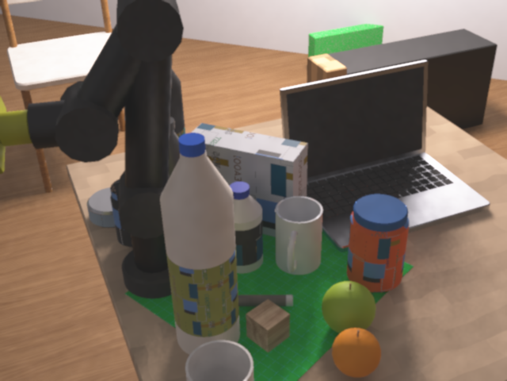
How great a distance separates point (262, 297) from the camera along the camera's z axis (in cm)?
95.0

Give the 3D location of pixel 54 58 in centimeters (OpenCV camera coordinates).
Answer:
(-75.9, -50.2, 248.1)

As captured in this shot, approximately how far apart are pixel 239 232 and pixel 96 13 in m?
3.487

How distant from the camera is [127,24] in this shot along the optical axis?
75.3 cm

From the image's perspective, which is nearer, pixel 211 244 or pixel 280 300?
pixel 211 244

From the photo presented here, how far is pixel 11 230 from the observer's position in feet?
7.676

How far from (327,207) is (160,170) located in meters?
0.368

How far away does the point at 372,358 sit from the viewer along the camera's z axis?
81.6 centimetres

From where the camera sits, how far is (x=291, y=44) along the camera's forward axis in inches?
145.30

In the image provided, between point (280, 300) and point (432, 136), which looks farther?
point (432, 136)

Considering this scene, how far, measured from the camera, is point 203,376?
0.812 meters

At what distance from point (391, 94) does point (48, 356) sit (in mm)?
1222

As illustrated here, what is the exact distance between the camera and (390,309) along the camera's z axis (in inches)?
37.28

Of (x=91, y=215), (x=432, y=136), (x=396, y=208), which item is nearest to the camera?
(x=396, y=208)

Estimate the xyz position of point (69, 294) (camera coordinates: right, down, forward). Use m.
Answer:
(-0.579, 0.327, 2.046)

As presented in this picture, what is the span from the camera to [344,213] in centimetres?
112.7

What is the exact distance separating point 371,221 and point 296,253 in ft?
0.458

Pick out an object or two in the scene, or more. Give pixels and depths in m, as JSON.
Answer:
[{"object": "bottle", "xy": [200, 248], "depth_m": 0.775}]
